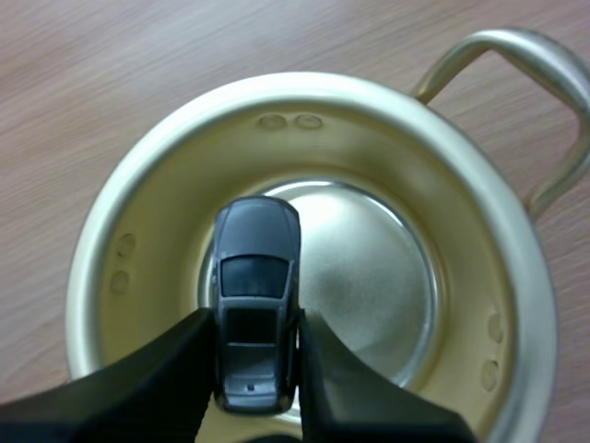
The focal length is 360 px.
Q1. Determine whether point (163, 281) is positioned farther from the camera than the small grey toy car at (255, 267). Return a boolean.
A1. true

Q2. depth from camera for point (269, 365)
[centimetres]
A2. 10.2 centimetres

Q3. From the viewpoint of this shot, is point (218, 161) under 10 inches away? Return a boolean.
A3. true

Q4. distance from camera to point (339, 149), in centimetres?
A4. 15.6 centimetres

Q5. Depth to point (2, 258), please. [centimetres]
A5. 22.9 centimetres

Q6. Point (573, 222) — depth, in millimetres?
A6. 163 millimetres

